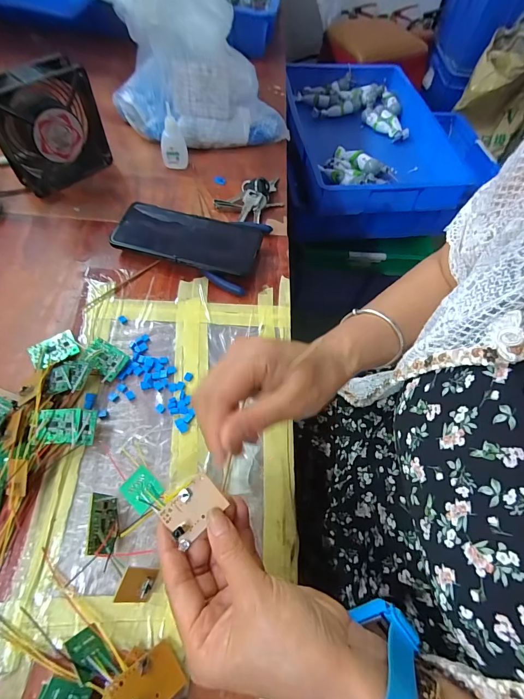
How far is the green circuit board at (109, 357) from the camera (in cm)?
35.4
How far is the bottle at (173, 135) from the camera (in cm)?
50.5
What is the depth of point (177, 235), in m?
0.426
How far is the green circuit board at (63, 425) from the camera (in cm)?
31.3
